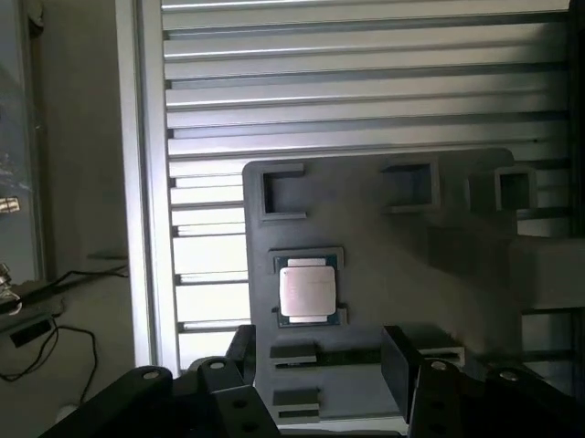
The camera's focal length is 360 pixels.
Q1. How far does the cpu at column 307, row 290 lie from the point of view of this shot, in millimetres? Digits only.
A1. 267

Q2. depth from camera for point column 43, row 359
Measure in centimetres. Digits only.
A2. 112.4

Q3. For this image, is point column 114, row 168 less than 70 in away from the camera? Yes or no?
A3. yes

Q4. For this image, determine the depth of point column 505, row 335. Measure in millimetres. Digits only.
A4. 285

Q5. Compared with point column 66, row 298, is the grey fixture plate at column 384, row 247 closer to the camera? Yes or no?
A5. yes

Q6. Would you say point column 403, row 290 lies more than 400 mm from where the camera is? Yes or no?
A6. no

